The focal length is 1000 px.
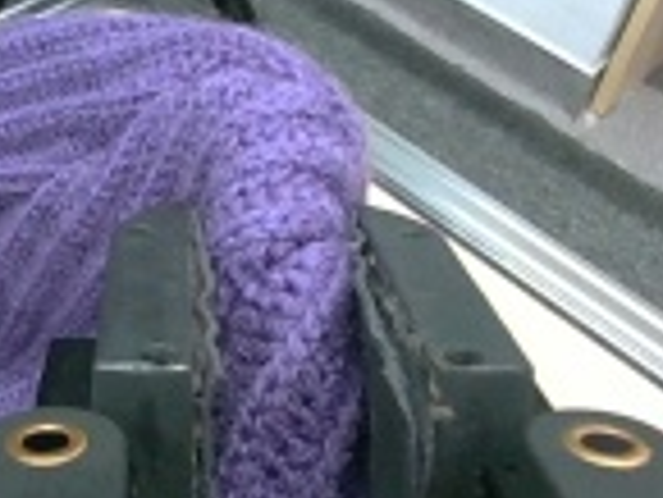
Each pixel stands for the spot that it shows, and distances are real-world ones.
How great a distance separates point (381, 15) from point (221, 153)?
1.561 metres

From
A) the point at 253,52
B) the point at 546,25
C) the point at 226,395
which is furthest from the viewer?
the point at 546,25

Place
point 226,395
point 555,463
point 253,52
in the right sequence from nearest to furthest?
1. point 555,463
2. point 226,395
3. point 253,52

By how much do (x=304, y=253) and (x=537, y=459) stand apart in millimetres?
38

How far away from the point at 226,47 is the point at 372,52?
145.9cm

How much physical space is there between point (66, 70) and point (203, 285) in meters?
0.080

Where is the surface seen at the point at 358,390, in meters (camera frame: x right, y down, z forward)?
(0.002, 0.013, 0.096)

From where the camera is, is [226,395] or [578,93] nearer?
[226,395]

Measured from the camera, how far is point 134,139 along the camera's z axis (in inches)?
5.76

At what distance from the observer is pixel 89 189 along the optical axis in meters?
0.149

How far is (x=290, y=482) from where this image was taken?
0.092 metres

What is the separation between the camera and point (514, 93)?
5.136 feet

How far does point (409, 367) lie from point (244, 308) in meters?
0.019

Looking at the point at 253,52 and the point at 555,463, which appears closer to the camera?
the point at 555,463

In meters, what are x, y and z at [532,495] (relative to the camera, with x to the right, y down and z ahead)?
(0.014, 0.017, 0.072)

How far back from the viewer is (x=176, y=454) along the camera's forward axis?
7.9 cm

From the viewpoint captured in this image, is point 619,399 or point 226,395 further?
point 619,399

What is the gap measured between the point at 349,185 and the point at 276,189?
1.4 centimetres

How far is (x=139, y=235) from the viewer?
0.339ft

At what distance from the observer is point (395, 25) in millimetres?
1632

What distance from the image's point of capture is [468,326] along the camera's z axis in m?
0.087

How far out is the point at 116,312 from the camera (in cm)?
8.5

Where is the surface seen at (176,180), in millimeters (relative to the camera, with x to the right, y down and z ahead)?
(-22, -10, 136)
